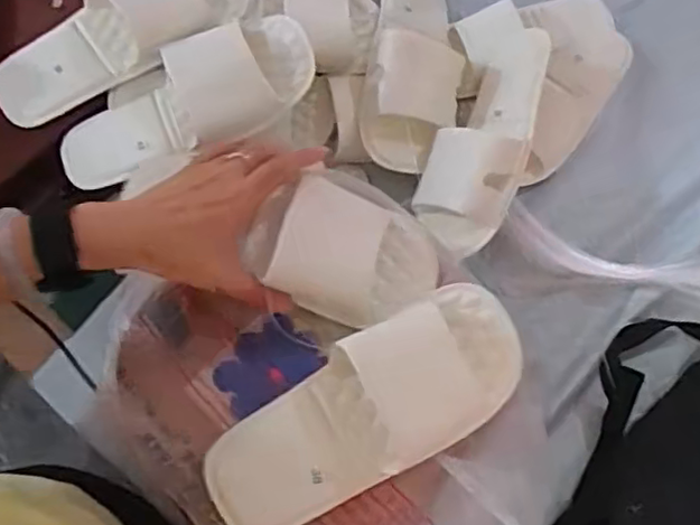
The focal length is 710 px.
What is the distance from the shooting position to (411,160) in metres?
0.79

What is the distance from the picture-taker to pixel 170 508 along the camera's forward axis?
734 mm

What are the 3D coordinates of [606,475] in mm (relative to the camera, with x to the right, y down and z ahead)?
(239, 199, 641)

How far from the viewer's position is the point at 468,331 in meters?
0.50

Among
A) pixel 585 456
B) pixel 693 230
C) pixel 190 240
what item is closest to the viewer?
pixel 190 240

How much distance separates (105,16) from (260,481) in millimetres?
531

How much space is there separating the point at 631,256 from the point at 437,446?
0.37m

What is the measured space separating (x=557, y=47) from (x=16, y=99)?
583mm

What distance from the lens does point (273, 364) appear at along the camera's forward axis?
525mm

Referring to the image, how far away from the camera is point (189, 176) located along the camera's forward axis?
0.50 m

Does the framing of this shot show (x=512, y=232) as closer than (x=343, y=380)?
No

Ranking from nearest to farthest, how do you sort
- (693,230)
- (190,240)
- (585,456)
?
1. (190,240)
2. (585,456)
3. (693,230)

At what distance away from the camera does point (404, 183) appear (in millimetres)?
794

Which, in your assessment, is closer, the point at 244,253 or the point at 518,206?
the point at 244,253

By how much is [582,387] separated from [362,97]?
0.38 m

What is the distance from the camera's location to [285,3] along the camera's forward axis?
0.80m

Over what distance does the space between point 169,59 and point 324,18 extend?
0.585ft

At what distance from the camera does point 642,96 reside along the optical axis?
2.685 ft

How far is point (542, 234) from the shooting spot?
0.75 m

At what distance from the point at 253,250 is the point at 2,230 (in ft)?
0.53

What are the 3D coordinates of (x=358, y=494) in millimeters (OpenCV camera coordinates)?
(6, 158, 483)

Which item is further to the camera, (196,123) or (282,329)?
(196,123)

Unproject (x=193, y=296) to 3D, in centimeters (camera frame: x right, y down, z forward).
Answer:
(-11.8, 2.6, 55.1)
